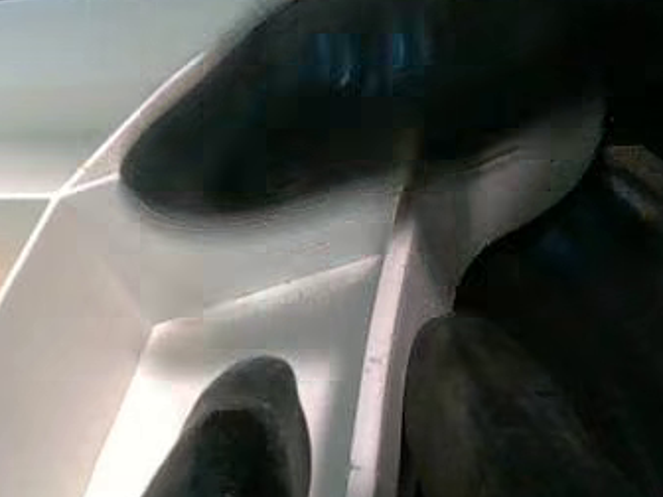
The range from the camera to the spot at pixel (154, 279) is 14.9 cm.
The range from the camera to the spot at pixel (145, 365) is 15.1 cm.
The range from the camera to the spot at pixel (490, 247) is 13.8 cm.
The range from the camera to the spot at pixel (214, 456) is 7.1 cm.
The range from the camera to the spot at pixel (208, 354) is 14.6 cm.
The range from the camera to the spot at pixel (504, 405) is 7.5 cm.
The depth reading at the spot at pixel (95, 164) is 13.7 cm.
